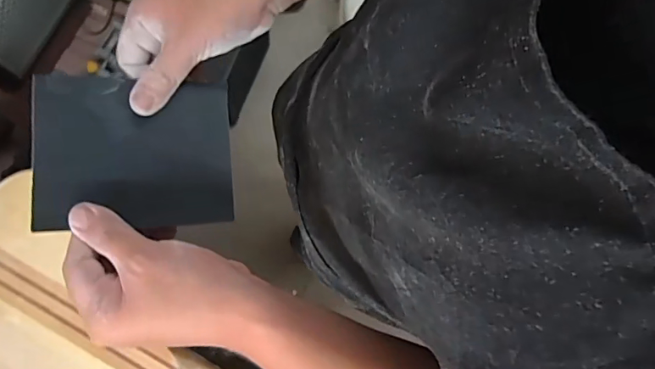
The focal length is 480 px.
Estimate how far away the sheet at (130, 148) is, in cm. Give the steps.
Opposite edges: (30, 153), (231, 153)
Physical size ≈ 14.9 cm
Size in the image = 231 - 30 = 201 px
Distance = focal length · physical size / size in the image = 480 · 14.9 / 201 = 35.6 cm
